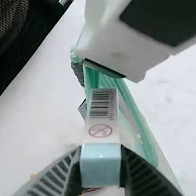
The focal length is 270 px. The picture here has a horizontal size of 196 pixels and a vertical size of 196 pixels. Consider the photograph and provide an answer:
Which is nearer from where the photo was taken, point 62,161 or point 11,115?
point 62,161

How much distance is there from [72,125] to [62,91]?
0.075 m

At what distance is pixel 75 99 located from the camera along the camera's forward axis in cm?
47.2

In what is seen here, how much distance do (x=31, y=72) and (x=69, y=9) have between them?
15.3 centimetres

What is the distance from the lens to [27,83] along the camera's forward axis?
0.548m

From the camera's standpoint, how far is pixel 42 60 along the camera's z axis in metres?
0.550

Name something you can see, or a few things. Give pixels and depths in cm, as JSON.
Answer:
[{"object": "barcode-labelled pale block", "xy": [101, 133], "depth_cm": 13.2}]

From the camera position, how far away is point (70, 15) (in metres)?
0.556

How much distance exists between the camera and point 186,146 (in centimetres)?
34.8

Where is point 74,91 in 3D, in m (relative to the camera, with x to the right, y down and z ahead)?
(-0.042, -0.011, 0.479)

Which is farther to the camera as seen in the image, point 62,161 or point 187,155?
point 187,155

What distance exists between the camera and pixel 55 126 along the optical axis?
0.473 metres

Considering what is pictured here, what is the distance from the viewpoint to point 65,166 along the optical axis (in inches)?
4.44

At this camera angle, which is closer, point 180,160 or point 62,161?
point 62,161

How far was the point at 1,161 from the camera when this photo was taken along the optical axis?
508 mm

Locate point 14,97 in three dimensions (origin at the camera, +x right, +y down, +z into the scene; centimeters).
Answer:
(-17.1, -0.2, 55.3)
